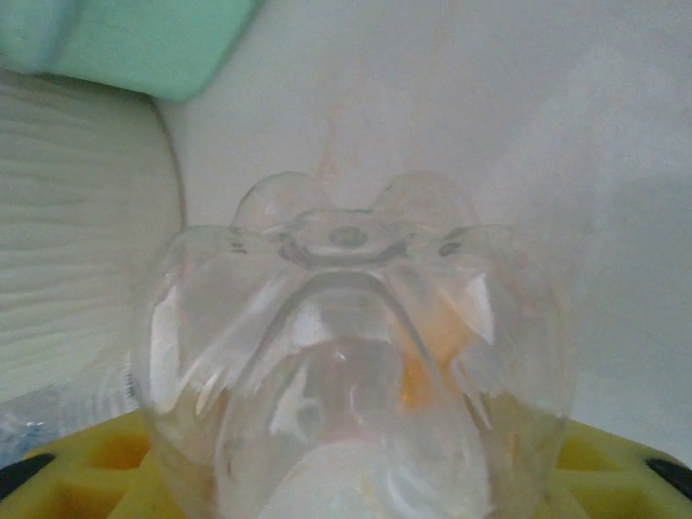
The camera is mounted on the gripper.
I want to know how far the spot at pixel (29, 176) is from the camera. 204 mm
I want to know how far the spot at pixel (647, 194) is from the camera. 131 mm
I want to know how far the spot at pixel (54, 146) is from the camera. 213 mm
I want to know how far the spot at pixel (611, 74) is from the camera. 133 mm
